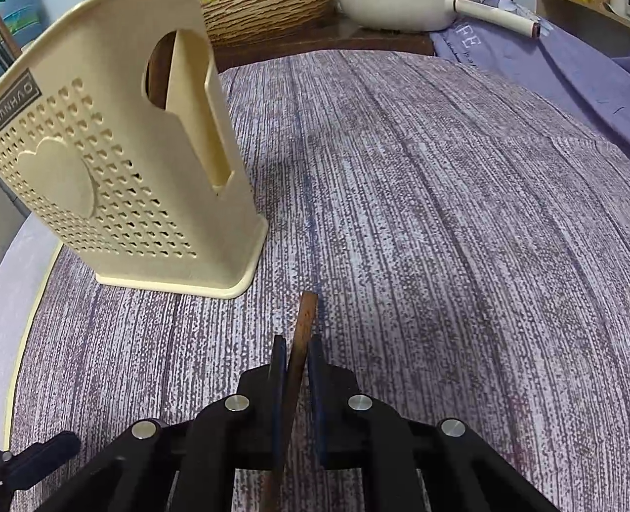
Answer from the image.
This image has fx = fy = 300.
Please report the distance between the lens and point 355,258. Give it in m.
0.168 metres
Please report the distance between the lens and point 149,43. Give it in m.
0.069 metres
Please report the distance between the lens and point 213,61. Give it in m.
0.110 metres
